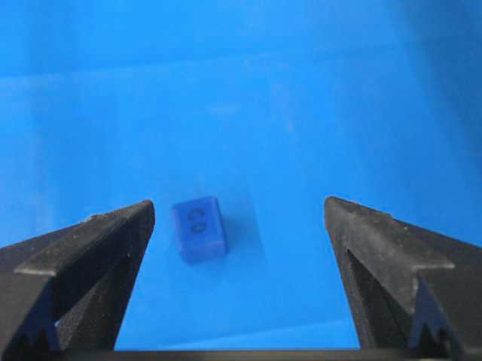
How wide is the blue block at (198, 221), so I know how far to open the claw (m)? Something like 0.037 meters.
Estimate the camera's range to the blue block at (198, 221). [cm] 39.0 centimeters or so.
